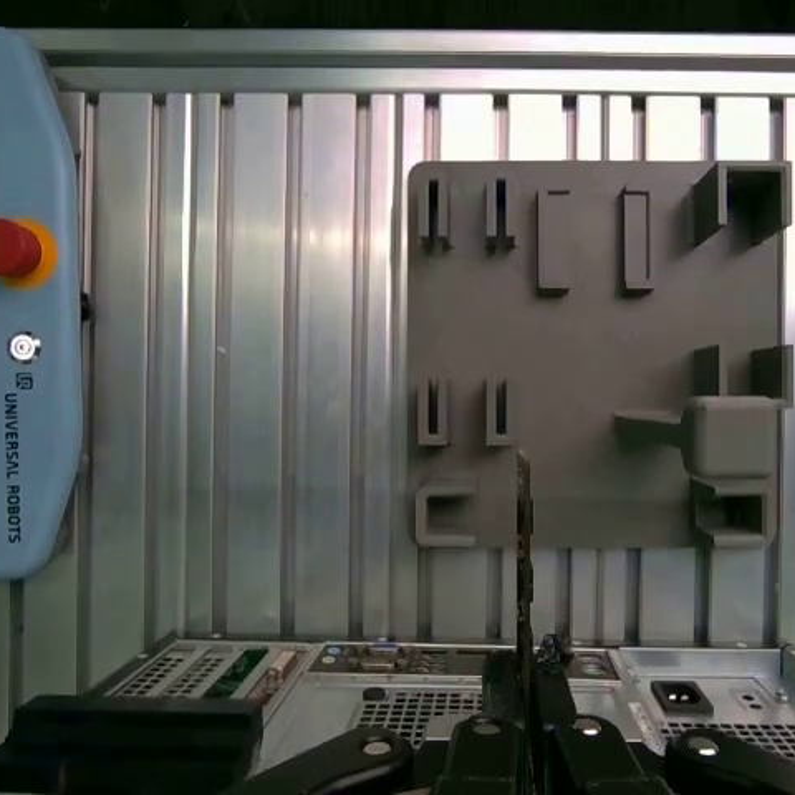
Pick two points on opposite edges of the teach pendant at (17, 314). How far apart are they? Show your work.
Real size ≈ 28.9 cm
Opposite edges: (17, 35), (17, 578)
Size in the image = 578 - 35 = 543 px
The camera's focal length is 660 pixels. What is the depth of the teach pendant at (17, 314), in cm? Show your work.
Depth = focal length × real size / size in the image = 660 × 28.9 / 543 = 35.1 cm
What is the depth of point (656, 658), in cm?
36.3
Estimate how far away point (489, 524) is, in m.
0.369
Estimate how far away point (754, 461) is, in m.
0.228
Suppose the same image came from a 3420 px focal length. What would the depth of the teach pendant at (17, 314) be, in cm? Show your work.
Depth = focal length × real size / size in the image = 3420 × 28.9 / 543 = 182.0 cm
